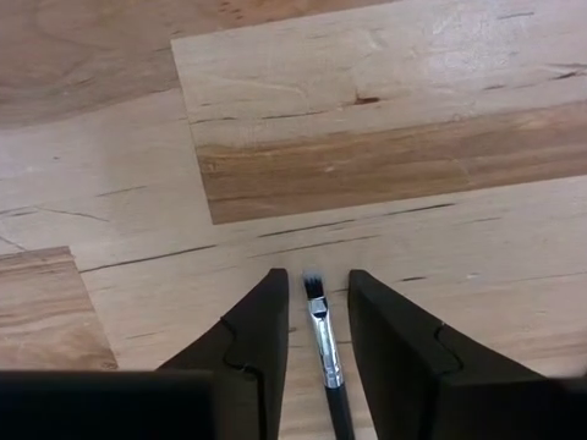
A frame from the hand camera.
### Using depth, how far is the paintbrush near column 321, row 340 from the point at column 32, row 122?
8.5 cm

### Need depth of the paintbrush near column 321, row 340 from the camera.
10.7 cm

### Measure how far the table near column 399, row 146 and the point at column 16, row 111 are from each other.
7.9 cm

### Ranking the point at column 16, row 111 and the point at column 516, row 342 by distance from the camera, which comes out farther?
the point at column 516, row 342

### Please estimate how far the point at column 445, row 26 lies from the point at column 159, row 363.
10.9 cm

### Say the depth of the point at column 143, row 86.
7.7 cm

